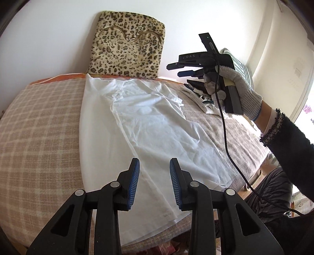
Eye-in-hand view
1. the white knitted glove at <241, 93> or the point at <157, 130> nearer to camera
The white knitted glove at <241, 93>
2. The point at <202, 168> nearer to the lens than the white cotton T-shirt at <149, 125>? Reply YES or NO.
YES
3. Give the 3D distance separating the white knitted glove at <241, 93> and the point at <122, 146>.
Roughly 26.6 cm
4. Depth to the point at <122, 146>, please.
Roughly 22.2 cm
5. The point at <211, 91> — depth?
Roughly 23.9 cm
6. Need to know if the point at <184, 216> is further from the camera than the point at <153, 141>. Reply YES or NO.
NO
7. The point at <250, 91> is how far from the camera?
Roughly 18.3 cm
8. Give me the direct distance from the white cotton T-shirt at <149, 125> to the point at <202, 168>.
Roughly 16.0 cm
